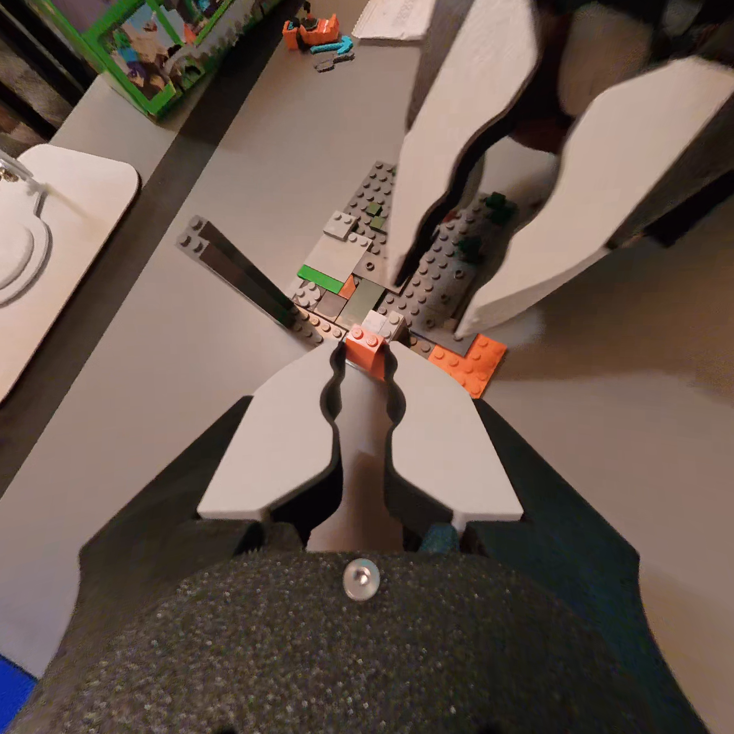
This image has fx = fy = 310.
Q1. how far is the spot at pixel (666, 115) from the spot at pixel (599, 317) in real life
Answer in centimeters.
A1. 9.6 cm

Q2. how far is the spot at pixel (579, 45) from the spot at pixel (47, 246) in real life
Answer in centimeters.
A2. 35.8 cm

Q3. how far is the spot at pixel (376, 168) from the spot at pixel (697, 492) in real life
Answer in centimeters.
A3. 24.1 cm

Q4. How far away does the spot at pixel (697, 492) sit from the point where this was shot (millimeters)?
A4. 130 mm

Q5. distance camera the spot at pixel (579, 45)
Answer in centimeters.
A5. 9.7 cm

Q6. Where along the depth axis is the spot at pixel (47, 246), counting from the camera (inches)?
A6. 9.8 in

